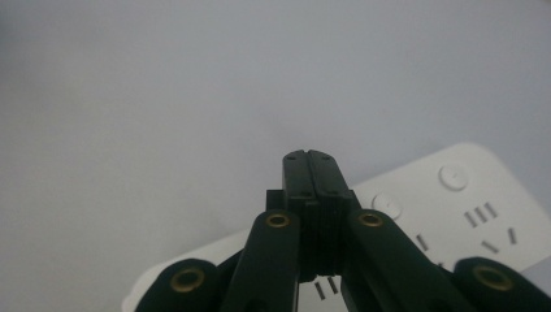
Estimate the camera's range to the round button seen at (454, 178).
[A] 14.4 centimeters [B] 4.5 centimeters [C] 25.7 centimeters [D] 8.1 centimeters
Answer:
A
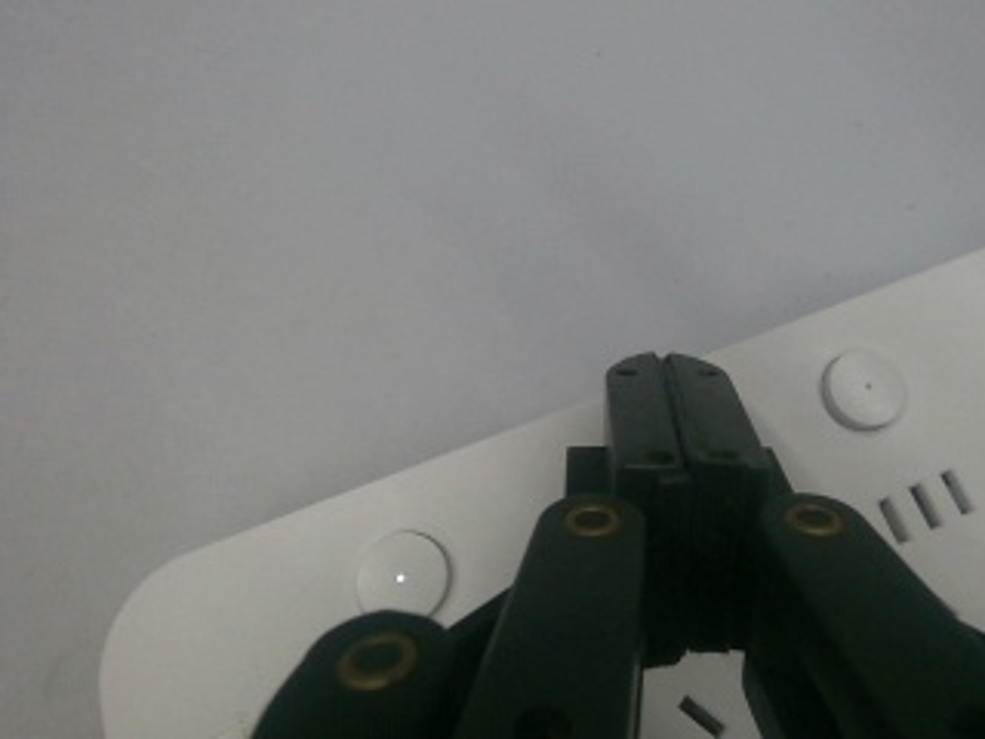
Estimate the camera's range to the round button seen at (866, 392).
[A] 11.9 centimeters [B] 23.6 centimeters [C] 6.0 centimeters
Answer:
A
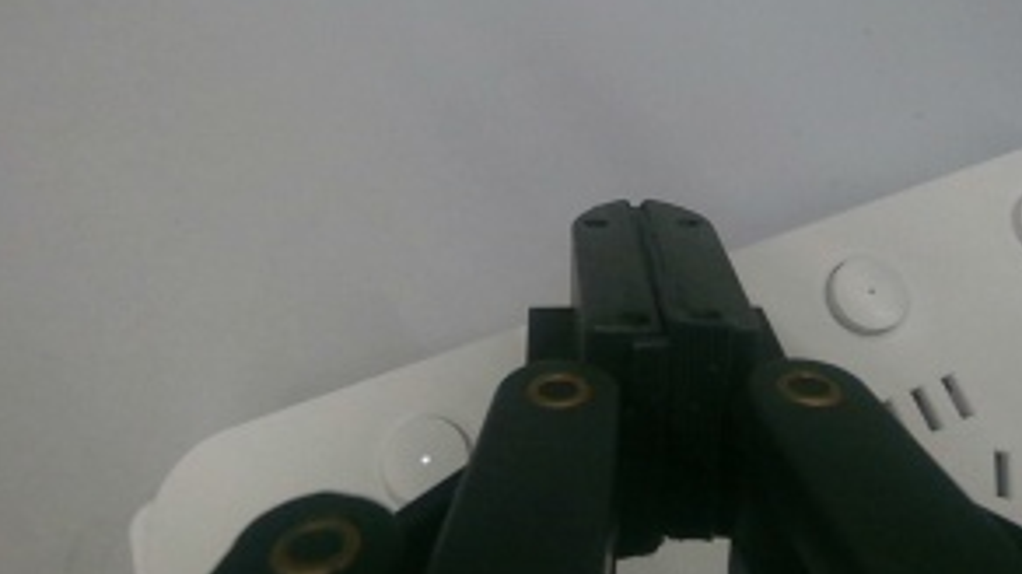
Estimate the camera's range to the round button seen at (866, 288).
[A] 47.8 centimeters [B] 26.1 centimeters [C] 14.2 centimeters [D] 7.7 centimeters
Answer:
C
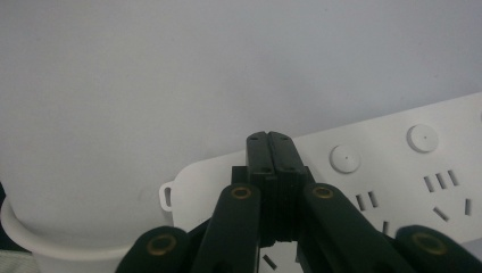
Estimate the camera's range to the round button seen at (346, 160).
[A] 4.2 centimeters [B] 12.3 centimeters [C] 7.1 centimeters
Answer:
B
